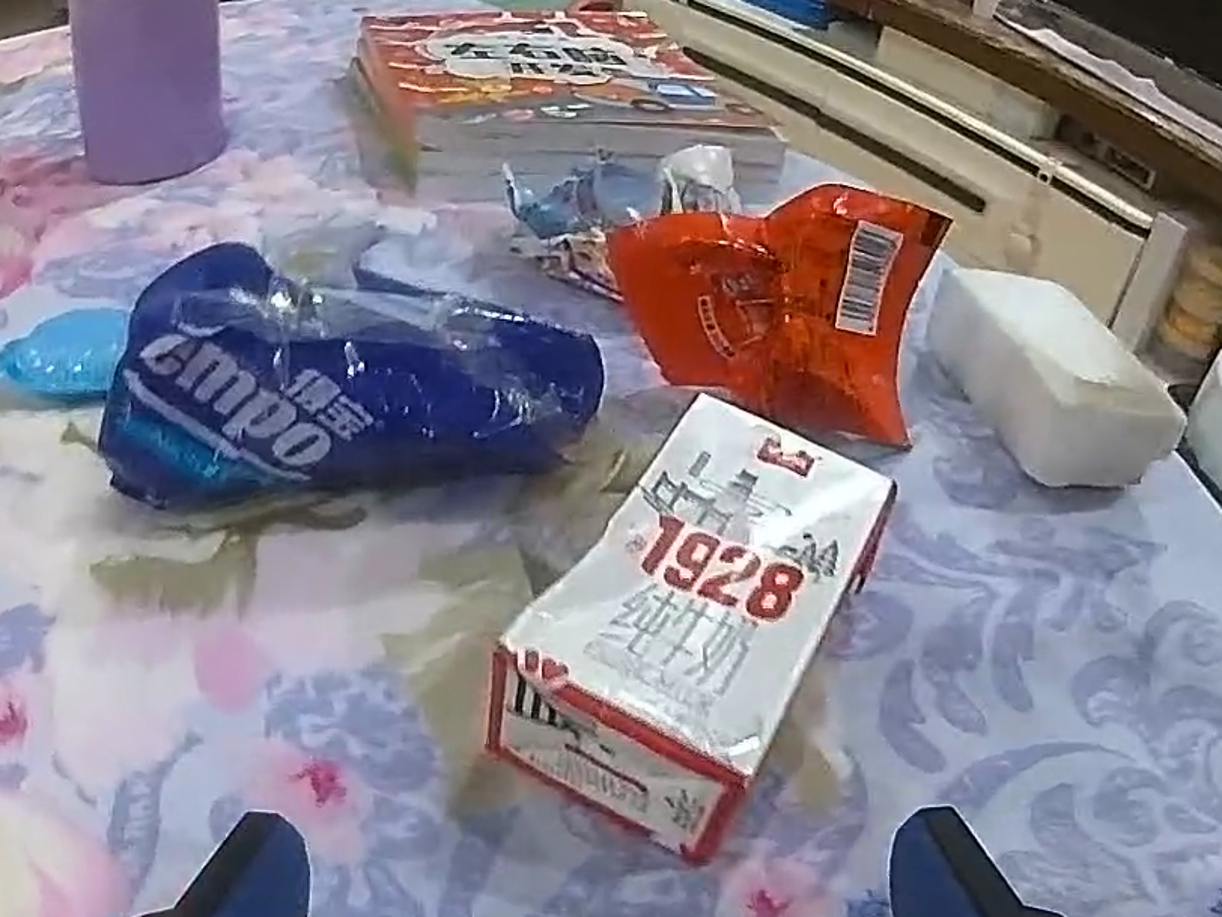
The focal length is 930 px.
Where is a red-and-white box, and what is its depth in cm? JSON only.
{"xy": [647, 684], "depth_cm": 14.8}
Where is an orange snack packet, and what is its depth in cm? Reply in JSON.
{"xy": [781, 310], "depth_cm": 22.0}
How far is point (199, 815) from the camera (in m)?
0.151
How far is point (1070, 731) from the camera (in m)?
0.191
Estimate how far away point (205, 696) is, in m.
0.166
